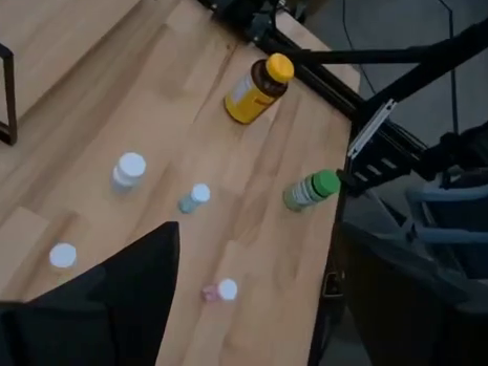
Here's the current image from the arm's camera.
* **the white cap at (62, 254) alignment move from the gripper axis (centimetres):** left 18.7 and down 14.0
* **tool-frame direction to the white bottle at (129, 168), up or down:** down
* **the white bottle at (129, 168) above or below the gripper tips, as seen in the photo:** above
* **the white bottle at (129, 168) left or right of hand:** left
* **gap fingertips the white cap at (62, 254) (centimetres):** 31.5
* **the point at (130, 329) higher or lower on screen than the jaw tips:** lower
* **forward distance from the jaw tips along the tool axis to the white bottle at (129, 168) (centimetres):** 30.8
